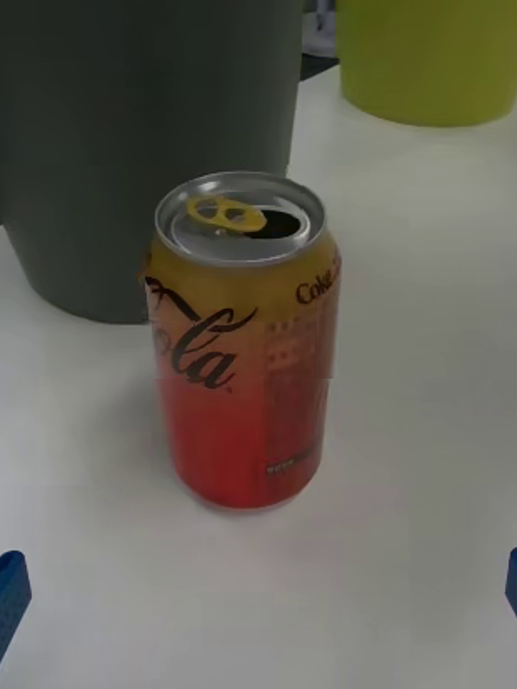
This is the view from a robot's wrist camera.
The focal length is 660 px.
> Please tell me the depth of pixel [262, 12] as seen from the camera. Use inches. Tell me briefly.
The estimated depth of pixel [262, 12] from the camera is 10.7 inches.
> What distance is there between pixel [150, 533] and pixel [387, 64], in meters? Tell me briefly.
The estimated distance from pixel [387, 64] to pixel [150, 533] is 0.422 meters.
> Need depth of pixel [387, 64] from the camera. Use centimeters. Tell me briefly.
In this image, the depth of pixel [387, 64] is roughly 52.7 centimeters.
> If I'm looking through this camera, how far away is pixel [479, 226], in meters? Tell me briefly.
In camera coordinates, pixel [479, 226] has a depth of 0.439 meters.
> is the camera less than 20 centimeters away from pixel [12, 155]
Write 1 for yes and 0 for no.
0
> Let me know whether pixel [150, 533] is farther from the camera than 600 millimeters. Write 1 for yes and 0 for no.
0
